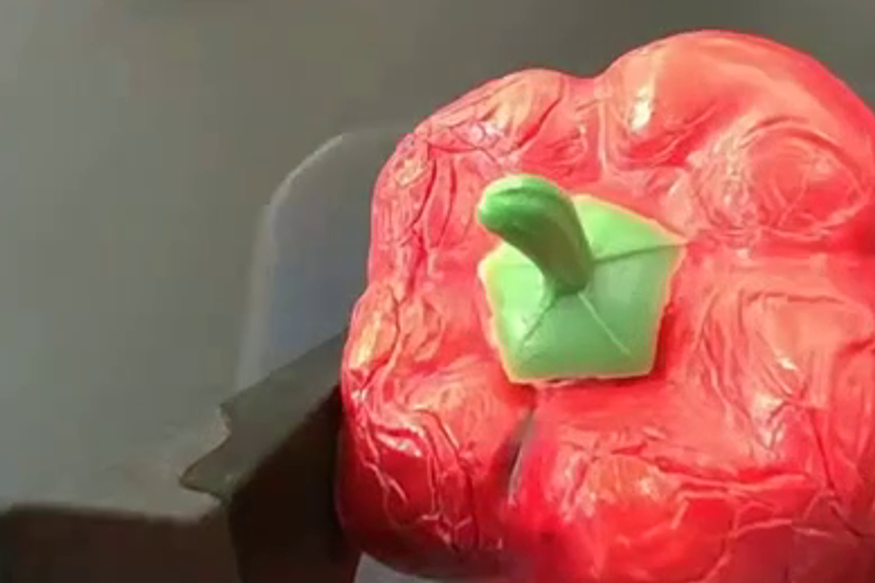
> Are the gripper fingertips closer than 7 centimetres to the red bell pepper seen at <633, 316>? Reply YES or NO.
YES
